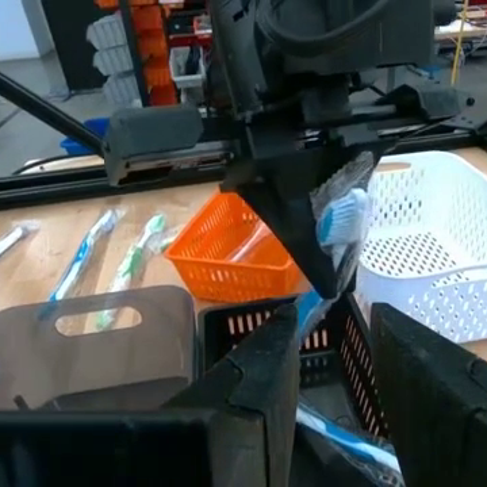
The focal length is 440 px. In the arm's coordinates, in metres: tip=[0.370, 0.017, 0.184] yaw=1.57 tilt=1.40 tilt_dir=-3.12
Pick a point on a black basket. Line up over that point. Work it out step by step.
Black basket: pixel (337, 379)
Going straight down, the gripper lands: below the image
Offset right in the image ≈ 0.007 m
Offset up in the image ≈ 0.142 m
Image right, in the arm's axes = (cos(yaw), sin(yaw)) = (cos(1.57), sin(1.57)) = (0.001, 1.000)
Image up, in the arm's axes = (-sin(yaw), cos(yaw)) = (-1.000, 0.001)
Move = offset right × image right + offset up × image up = 0.007 × (0.001, 1.000) + 0.142 × (-1.000, 0.001) = (-0.142, 0.007) m
Goal = tip + move = (0.370, 0.017) + (-0.142, 0.007) = (0.228, 0.024) m
Length of the move = √((-0.142)² + 0.007²) = 0.142 m
Lined up before moving (within 0.02 m)? 0.142 ≥ 0.02, so no
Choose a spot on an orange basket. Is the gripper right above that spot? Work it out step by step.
Orange basket: pixel (259, 277)
Going straight down, the gripper lands: below the image
Offset right in the image ≈ -0.050 m
Offset up in the image ≈ 0.215 m
Image right, in the arm's axes = (cos(yaw), sin(yaw)) = (cos(1.57), sin(1.57)) = (0.001, 1.000)
Image up, in the arm's axes = (-sin(yaw), cos(yaw)) = (-1.000, 0.001)
Move = offset right × image right + offset up × image up = -0.050 × (0.001, 1.000) + 0.215 × (-1.000, 0.001) = (-0.215, -0.050) m
Goal = tip + move = (0.370, 0.017) + (-0.215, -0.050) = (0.155, -0.033) m
Length of the move = √((-0.215)² + (-0.050)²) = 0.221 m
Lined up (within 0.02 m)? 0.221 ≥ 0.02, so no
